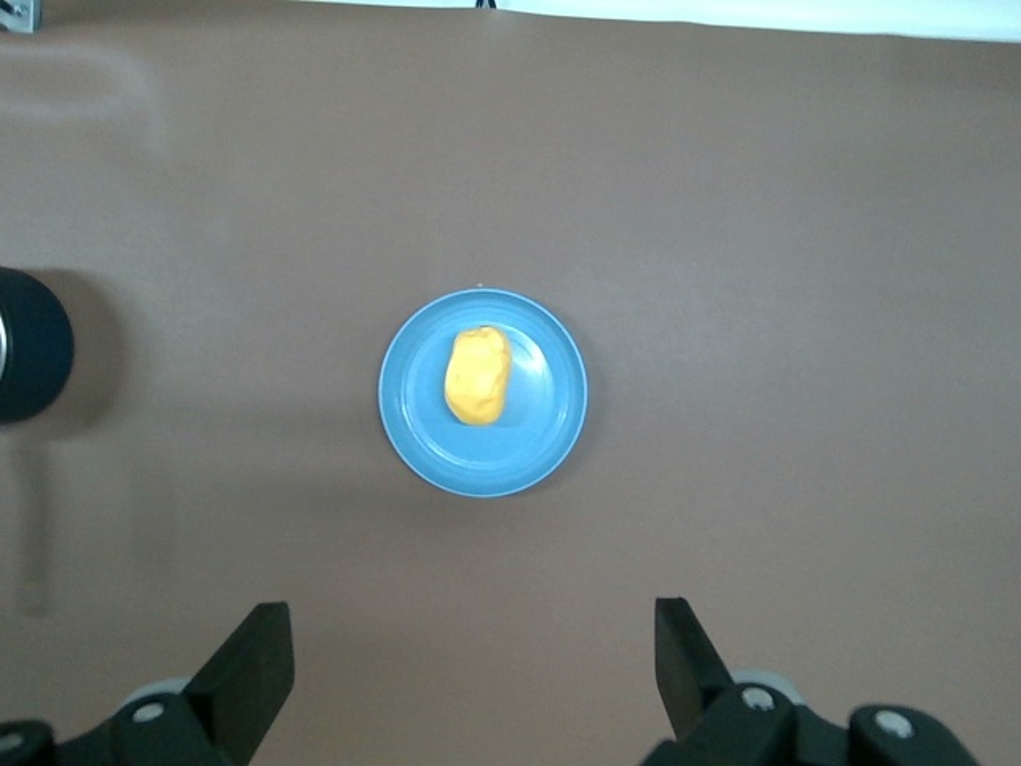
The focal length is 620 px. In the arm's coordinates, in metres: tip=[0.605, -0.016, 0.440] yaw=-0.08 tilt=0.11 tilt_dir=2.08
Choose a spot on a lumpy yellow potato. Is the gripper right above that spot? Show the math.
Lumpy yellow potato: pixel (480, 358)
Going straight down, the gripper lands at: (526, 435)
Error right in the image: about -0.038 m
Error up in the image: about 0.074 m
Image right, in the arm's axes = (cos(yaw), sin(yaw)) = (cos(-0.08), sin(-0.08)) = (0.997, -0.080)
Image up, in the arm's axes = (-sin(yaw), cos(yaw)) = (0.080, 0.997)
Move = error right * image right + error up * image up = -0.038 * (0.997, -0.080) + 0.074 * (0.080, 0.997) = (-0.032, 0.077) m
New position = tip + move = (0.605, -0.016) + (-0.032, 0.077) = (0.573, 0.061) m
Length of the move = sqrt((-0.032)^2 + 0.077^2) = 0.083 m
Lined up (within 0.02 m)? 0.083 >= 0.02, so no
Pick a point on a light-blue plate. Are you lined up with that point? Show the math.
Light-blue plate: pixel (476, 461)
Going straight down, the gripper lands at: (526, 435)
Error right in the image: about -0.048 m
Error up in the image: about -0.025 m
Image right, in the arm's axes = (cos(yaw), sin(yaw)) = (cos(-0.08), sin(-0.08)) = (0.997, -0.080)
Image up, in the arm's axes = (-sin(yaw), cos(yaw)) = (0.080, 0.997)
Move = error right * image right + error up * image up = -0.048 * (0.997, -0.080) + (-0.025) * (0.080, 0.997) = (-0.050, -0.021) m
New position = tip + move = (0.605, -0.016) + (-0.050, -0.021) = (0.555, -0.037) m
Length of the move = sqrt((-0.050)^2 + (-0.021)^2) = 0.054 m
Lined up (within 0.02 m)? 0.054 >= 0.02, so no
